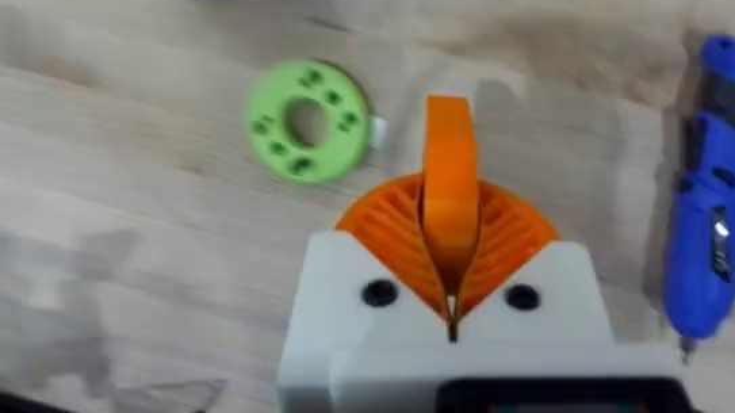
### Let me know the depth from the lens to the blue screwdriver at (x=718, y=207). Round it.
About 33 centimeters.

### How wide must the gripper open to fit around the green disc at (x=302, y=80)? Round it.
About 9 centimeters.

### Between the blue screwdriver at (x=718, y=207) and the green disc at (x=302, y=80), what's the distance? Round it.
About 30 centimeters.

